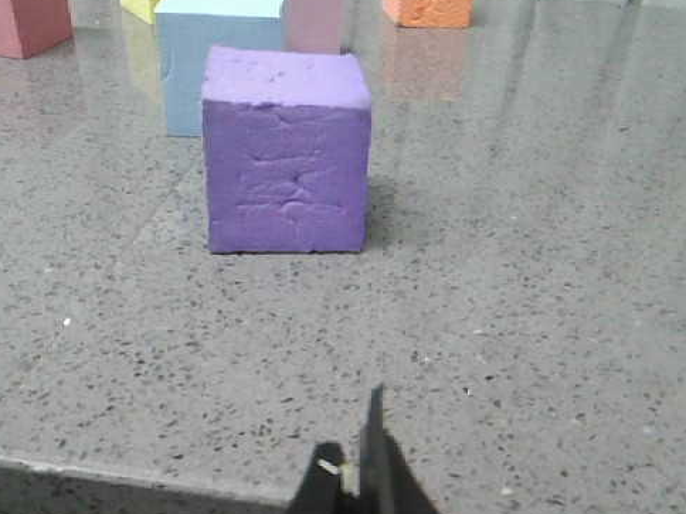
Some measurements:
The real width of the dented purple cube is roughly 6 centimetres.
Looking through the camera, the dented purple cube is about 24 centimetres away.
